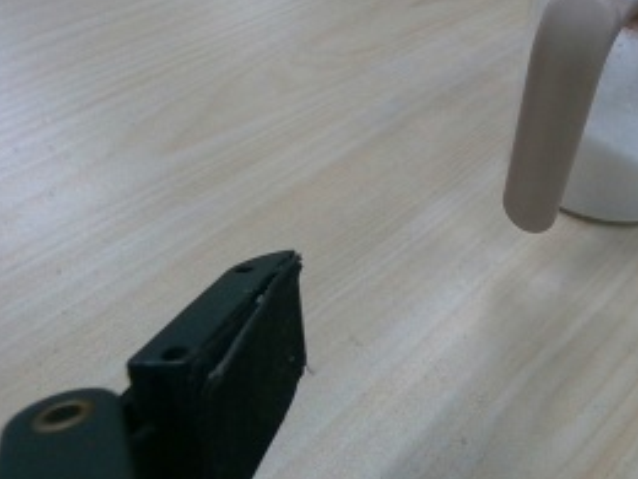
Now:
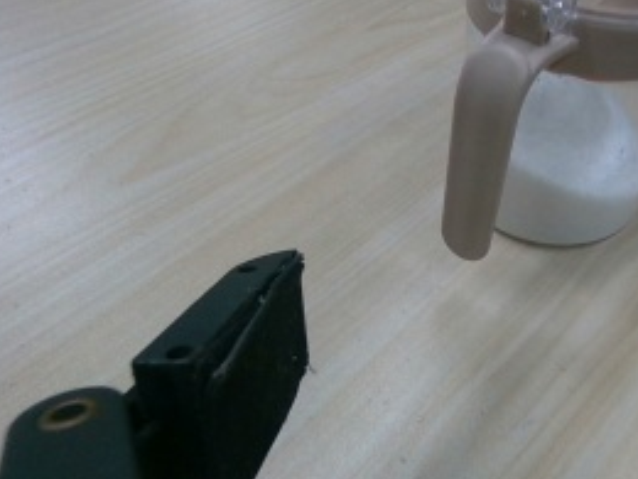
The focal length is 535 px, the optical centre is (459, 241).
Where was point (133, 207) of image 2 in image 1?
[176, 176]
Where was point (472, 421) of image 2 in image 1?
[536, 402]
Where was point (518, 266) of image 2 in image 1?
[578, 243]
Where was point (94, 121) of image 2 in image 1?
[136, 91]
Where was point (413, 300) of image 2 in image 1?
[468, 276]
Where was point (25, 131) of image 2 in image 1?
[68, 100]
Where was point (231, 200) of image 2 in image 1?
[276, 171]
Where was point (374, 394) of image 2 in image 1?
[430, 371]
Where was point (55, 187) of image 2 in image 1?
[97, 155]
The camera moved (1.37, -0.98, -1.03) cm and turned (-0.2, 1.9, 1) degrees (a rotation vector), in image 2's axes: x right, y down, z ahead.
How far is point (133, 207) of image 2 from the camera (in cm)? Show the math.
Match in image 1: (176, 176)
Lens distortion: small
Corrected for the turn = (176, 176) rotated by (0.2, -1.9, -1) degrees = (152, 178)
Parallax in y = 178 − 207 = -29 px
Pixels from centre = 178 − 241 = -63 px
Depth = (focal length × move down − pixels from centre × move ahead) ÷ parallax = (535 × (-0.98) − (-63) × (-1.03)) ÷ (-29) = (-524.3 − 64.89) ÷ (-29) = -589.19 ÷ (-29) = 20.3 cm
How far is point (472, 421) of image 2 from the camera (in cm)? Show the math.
Match in image 1: (536, 402)
Lens distortion: small
Corrected for the turn = (536, 402) rotated by (0.2, -1.9, -1) degrees = (521, 398)
Parallax in x = 521 − 472 = 49 px
Pixels from centre = 521 − 459 = 62 px
Depth = (focal length × move right − pixels from centre × move ahead) ÷ parallax = (535 × 1.37 − 62 × (-1.03)) ÷ 49 = (732.95 − (-63.86)) ÷ 49 = 796.81 ÷ 49 = 16.3 cm
